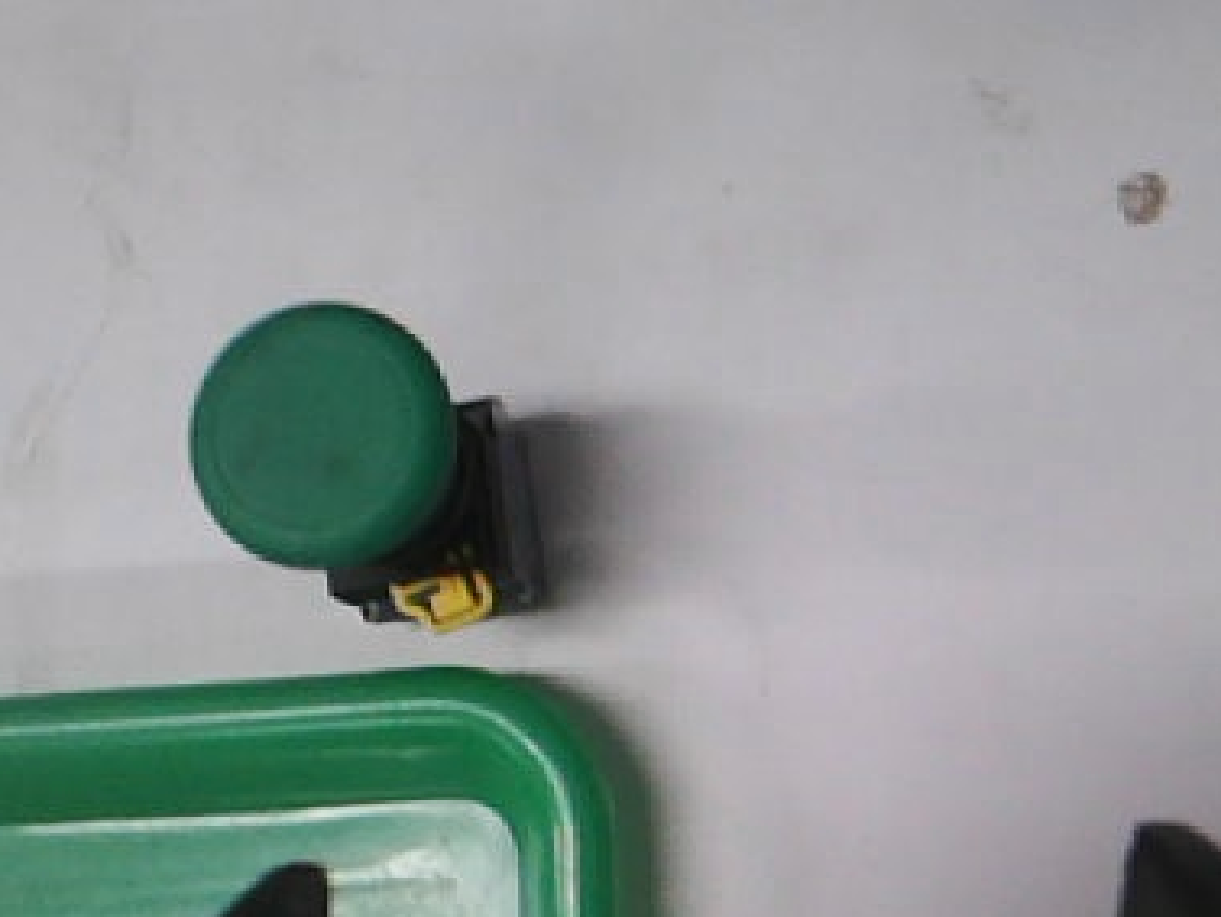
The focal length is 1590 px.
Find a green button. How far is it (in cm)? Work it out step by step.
Location: (322, 422)
Opposite edges: (192, 435), (455, 435)
Size in the image = 455 - 192 = 263 px
True size: about 3.8 cm
Distance from the camera = focal length * true size / size in the image = 1590 * 3.8 / 263 = 23.0 cm
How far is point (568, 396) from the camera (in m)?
0.309
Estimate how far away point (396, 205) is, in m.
0.322
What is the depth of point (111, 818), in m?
0.300
